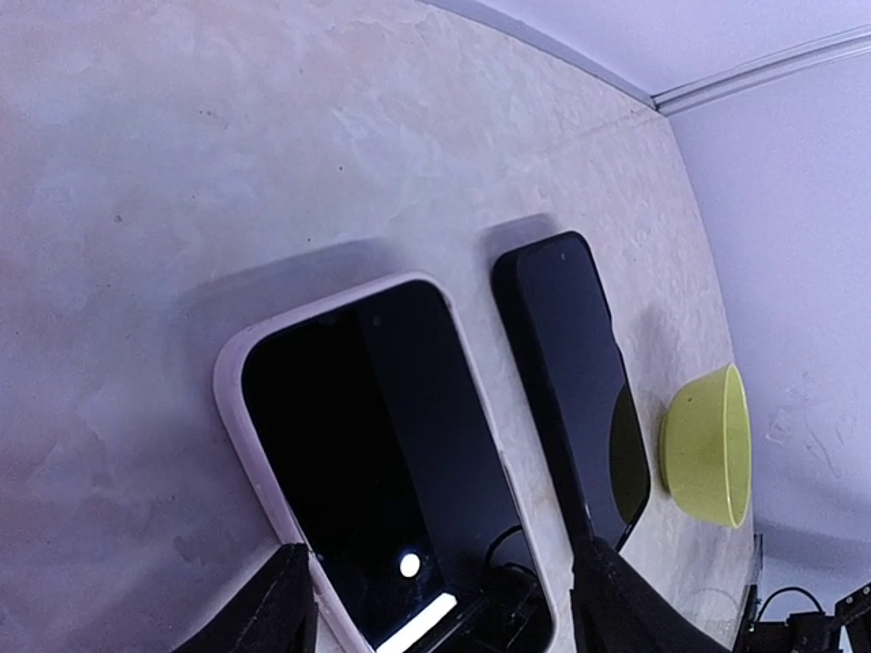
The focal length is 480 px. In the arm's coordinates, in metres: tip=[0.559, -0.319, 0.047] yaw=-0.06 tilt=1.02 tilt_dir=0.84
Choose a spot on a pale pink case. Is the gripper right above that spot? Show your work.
Pale pink case: at (227, 384)
Spot straight below the gripper: (377, 552)
Offset right in the image ~ -0.038 m
Offset up in the image ~ 0.038 m
Image right, in the arm's axes = (cos(yaw), sin(yaw)) = (cos(-0.06), sin(-0.06)) = (0.998, -0.060)
Image up, in the arm's axes = (-sin(yaw), cos(yaw)) = (0.060, 0.998)
Move = offset right * image right + offset up * image up = -0.038 * (0.998, -0.060) + 0.038 * (0.060, 0.998) = (-0.036, 0.040) m
Goal = tip + move = (0.559, -0.319) + (-0.036, 0.040) = (0.523, -0.279) m
Distance to move = sqrt((-0.036)**2 + 0.040**2) = 0.054 m
Lined up (within 0.02 m)? 0.054 >= 0.02, so no
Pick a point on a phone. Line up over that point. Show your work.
Phone: at (368, 436)
Spot straight below the gripper: (377, 552)
Offset right in the image ~ -0.004 m
Offset up in the image ~ 0.029 m
Image right, in the arm's axes = (cos(yaw), sin(yaw)) = (cos(-0.06), sin(-0.06)) = (0.998, -0.060)
Image up, in the arm's axes = (-sin(yaw), cos(yaw)) = (0.060, 0.998)
Move = offset right * image right + offset up * image up = -0.004 * (0.998, -0.060) + 0.029 * (0.060, 0.998) = (-0.002, 0.029) m
Goal = tip + move = (0.559, -0.319) + (-0.002, 0.029) = (0.557, -0.290) m
Distance to move = sqrt((-0.002)**2 + 0.029**2) = 0.029 m
Lined up before the move (within 0.02 m)? 0.029 >= 0.02, so no
